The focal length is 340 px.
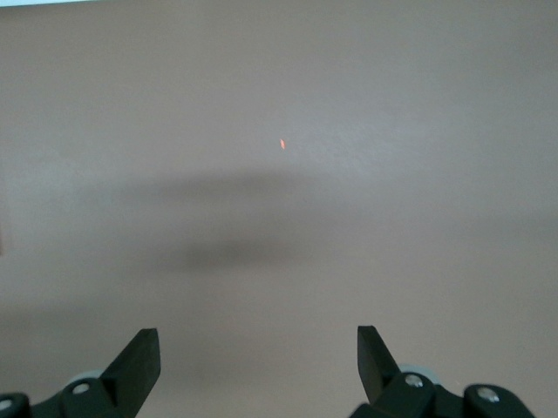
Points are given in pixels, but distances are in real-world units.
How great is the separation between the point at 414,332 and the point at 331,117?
12.33 inches

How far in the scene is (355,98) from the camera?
428mm

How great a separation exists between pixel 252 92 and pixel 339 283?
0.913 feet

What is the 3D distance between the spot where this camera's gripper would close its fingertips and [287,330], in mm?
328

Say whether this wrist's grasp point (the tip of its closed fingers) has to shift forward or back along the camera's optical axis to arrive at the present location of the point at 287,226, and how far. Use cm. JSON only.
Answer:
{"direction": "forward", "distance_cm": 29.0}

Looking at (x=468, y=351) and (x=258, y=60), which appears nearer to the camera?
(x=258, y=60)

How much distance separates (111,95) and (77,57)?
6.5 centimetres

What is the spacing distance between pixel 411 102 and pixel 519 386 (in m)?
0.420

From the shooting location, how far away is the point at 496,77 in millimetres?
417

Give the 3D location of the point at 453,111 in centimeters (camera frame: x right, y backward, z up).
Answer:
(21.9, -42.4, 12.5)

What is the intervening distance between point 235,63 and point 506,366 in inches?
21.69

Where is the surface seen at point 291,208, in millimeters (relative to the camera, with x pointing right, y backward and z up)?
(14, -450, 2)

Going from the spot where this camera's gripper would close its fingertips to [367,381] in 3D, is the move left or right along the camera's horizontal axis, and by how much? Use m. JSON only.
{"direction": "right", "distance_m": 0.045}

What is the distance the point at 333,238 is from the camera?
17.83 inches

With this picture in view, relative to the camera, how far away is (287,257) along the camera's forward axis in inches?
18.08

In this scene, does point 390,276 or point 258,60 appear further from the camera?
point 390,276

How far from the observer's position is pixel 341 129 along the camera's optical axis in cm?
43.4

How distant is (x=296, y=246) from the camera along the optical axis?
457mm

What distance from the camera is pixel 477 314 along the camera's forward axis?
0.457 meters

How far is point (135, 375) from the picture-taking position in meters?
0.124

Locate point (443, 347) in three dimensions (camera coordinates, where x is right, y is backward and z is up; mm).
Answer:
(225, -465, -192)

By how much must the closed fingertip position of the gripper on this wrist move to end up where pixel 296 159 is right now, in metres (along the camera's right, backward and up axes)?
(0.030, -0.278, 0.126)

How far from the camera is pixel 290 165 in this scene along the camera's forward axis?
443 millimetres

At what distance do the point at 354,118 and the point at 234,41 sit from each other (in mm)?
182
